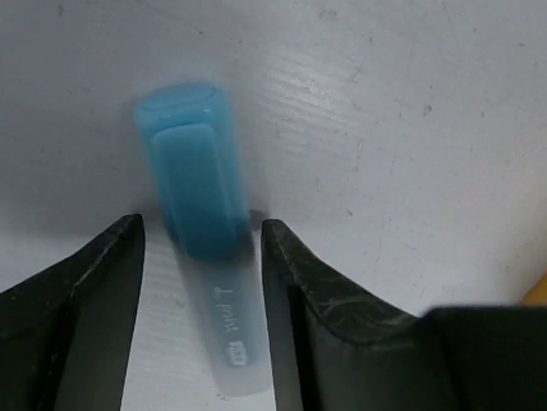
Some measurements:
Find the white table. Give the pixel, then the depth in mm. (459, 50), 134 millimeters
How far back from the lens is pixel (468, 91), in mm? Digits only. 142
So how far is pixel (357, 28) from the blue-capped highlighter located at (197, 167), in mm? Digits only. 53
What is the depth value of pixel (64, 209), in mm? Digits only. 140
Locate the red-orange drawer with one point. Not in this picture
